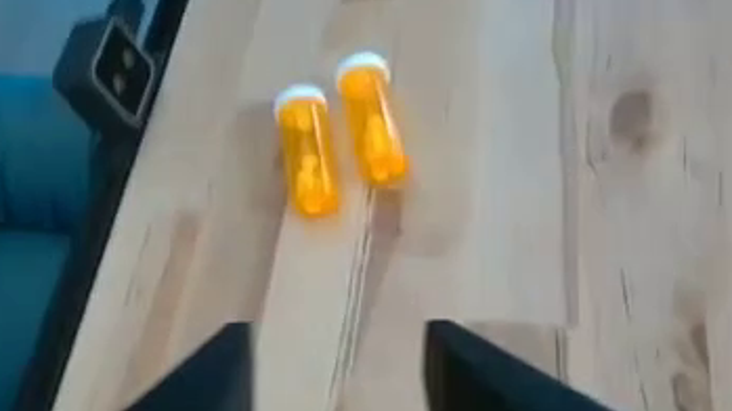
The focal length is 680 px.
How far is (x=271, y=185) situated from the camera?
338 mm

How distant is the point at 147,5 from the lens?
40.1 cm

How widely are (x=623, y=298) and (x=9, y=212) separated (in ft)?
1.797

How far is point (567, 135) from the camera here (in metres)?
0.322

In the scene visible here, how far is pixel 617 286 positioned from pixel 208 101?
229 mm

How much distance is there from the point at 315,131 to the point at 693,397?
0.629 feet

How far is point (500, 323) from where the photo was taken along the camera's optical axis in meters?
0.281

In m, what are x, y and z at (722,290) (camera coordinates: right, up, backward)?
(0.134, -0.033, -0.273)

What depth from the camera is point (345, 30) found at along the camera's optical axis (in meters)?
0.385

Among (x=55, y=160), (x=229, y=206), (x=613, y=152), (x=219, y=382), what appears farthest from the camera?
(x=55, y=160)

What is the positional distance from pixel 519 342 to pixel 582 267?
0.042 m

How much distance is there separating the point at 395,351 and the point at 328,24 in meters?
0.198

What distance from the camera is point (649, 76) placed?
1.082 ft

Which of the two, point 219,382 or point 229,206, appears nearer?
point 219,382

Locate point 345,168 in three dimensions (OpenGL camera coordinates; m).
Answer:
(-0.011, 0.018, -0.335)

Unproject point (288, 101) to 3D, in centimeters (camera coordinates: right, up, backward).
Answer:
(-3.9, 5.1, -33.5)

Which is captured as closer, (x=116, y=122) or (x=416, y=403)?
(x=416, y=403)

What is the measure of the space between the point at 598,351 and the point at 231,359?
214 mm

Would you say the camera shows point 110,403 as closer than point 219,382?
No

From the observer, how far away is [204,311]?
12.11 inches

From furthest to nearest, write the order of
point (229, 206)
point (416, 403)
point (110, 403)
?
point (229, 206)
point (110, 403)
point (416, 403)

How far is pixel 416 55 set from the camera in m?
0.364

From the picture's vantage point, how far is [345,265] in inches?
12.12
